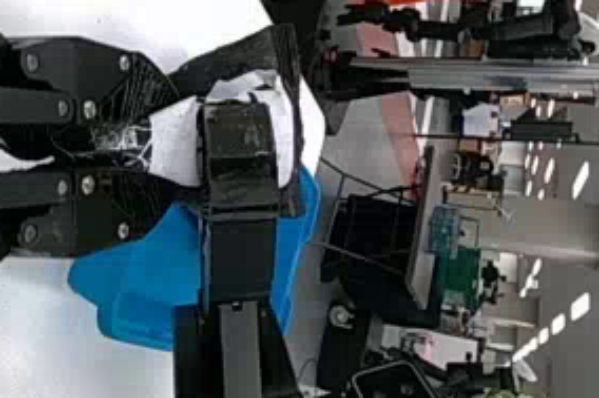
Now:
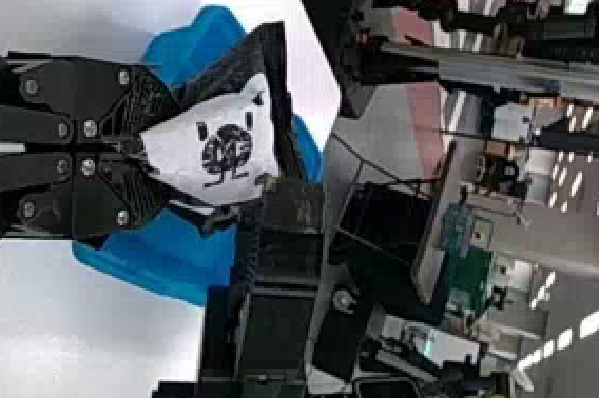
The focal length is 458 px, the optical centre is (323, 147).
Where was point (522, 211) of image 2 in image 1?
[501, 204]
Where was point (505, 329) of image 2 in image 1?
[499, 322]
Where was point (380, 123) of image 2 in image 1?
[357, 137]
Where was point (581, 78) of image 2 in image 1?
[545, 74]
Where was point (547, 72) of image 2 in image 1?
[513, 71]
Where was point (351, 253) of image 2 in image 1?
[342, 269]
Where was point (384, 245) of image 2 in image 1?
[375, 256]
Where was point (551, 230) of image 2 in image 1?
[531, 219]
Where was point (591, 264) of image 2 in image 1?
[573, 247]
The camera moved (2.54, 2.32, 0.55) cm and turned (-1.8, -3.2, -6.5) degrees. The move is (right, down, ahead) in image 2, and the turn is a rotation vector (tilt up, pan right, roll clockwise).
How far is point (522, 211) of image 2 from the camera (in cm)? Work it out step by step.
Match in image 1: (501, 204)
Lens distortion: small
Without the rotation = (501, 204) rotated by (1.8, 3.2, 6.5) degrees = (523, 212)
Parallax in x = 523 - 522 = 1 px, too small to triangulate
Estimated depth ≈ 674.8 cm
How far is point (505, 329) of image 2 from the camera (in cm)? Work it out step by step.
Match in image 1: (499, 322)
Lens distortion: small
Without the rotation = (499, 322) rotated by (1.8, 3.2, 6.5) degrees = (506, 330)
Parallax in x = 506 - 505 = 1 px, too small to triangulate
Estimated depth ≈ 898.0 cm
